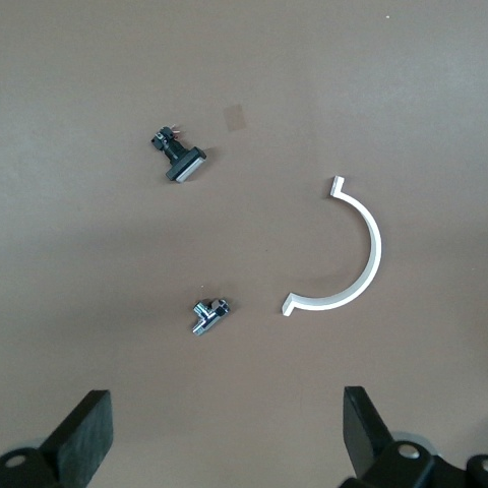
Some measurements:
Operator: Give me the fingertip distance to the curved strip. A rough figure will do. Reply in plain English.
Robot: Measured at the fingertips, my distance to the curved strip is 369 mm.
